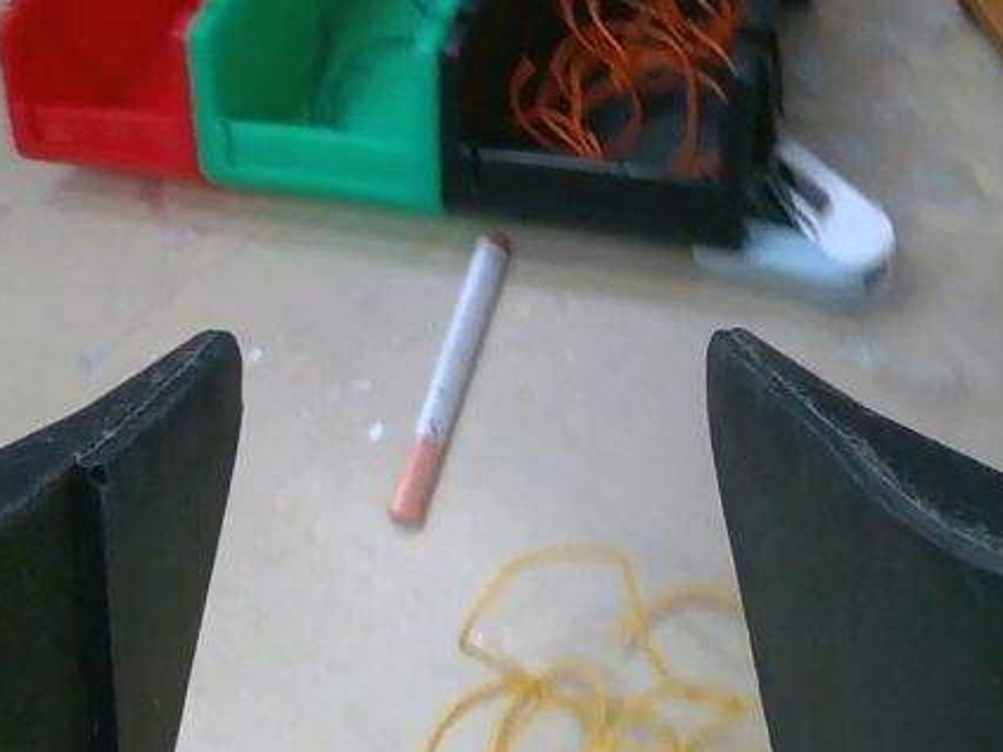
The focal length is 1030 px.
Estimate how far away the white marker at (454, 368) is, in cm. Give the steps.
Actual span ~ 12.3 cm
Edge pixels: (403, 525), (498, 234)
Apparent span = sqrt((498 - 403)**2 + (525 - 234)**2) = 306 px
Distance = focal length * actual span / apparent span = 1030 * 12.3 / 306 = 41.4 cm
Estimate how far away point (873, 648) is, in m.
0.087
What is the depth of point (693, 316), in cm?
39.2
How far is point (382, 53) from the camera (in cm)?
51.2
